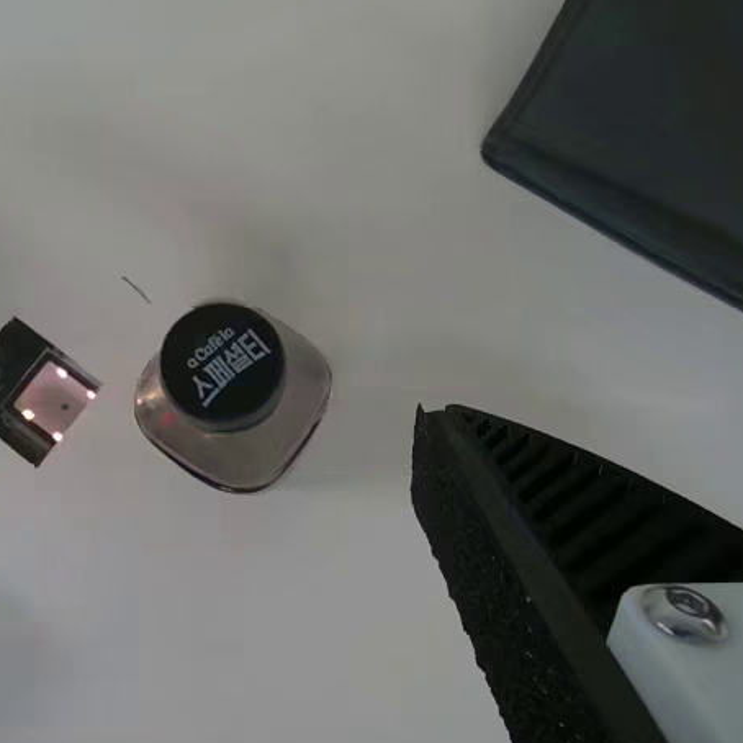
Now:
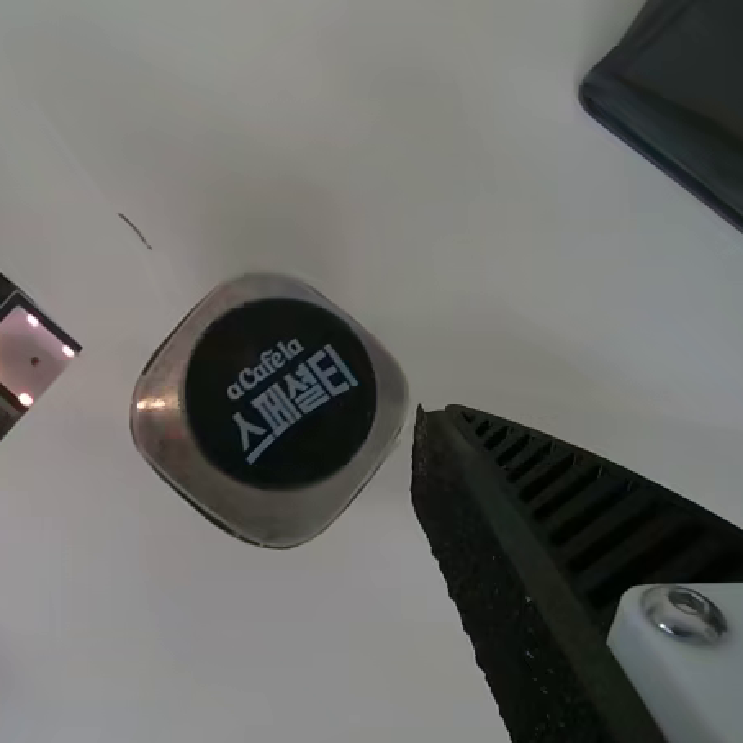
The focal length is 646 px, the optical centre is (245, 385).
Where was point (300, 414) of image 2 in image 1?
[234, 374]
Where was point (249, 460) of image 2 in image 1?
[204, 405]
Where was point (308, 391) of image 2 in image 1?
[239, 359]
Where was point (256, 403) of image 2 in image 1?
[206, 369]
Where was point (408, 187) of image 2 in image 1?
[352, 238]
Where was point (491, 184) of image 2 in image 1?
[420, 229]
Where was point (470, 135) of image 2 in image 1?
[399, 193]
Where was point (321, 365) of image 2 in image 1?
[246, 342]
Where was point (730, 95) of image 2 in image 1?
[587, 144]
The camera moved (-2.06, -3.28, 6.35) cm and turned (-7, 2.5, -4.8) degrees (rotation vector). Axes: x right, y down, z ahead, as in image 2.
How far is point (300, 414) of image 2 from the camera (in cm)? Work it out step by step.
In image 1: (234, 374)
Lens distortion: small
With the camera's turn undone = (234, 374) rotated by (7, -2.5, 4.8) degrees = (210, 292)
Shift in y = 292 - 414 = -122 px
Pixels from centre = 292 - 385 = -93 px
Depth = (focal length * move down - pixels from centre * move ahead) / shift = (646 * (-3.28) - (-93) * 6.35) / (-122) = (-2118.88 - (-590.55)) / (-122) = -1528.33 / (-122) = 12.5 cm
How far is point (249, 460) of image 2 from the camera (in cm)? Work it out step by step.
In image 1: (204, 405)
Lens distortion: small
With the camera's turn undone = (204, 405) rotated by (7, -2.5, 4.8) degrees = (177, 321)
Shift in y = 321 - 460 = -139 px
Pixels from centre = 321 - 385 = -64 px
Depth = (focal length * move down - pixels from centre * move ahead) / shift = (646 * (-3.28) - (-64) * 6.35) / (-139) = (-2118.88 - (-406.4)) / (-139) = -1712.48 / (-139) = 12.3 cm
